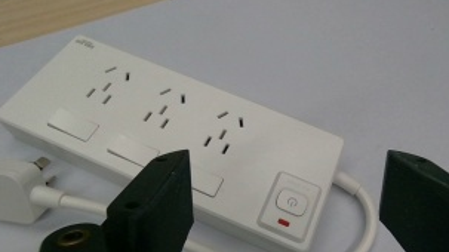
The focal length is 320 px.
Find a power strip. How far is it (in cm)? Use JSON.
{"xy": [105, 108], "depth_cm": 21.3}
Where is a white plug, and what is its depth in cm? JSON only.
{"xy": [2, 181], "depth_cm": 17.3}
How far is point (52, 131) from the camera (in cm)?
20.2
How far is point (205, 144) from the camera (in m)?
0.208
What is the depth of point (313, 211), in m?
0.193
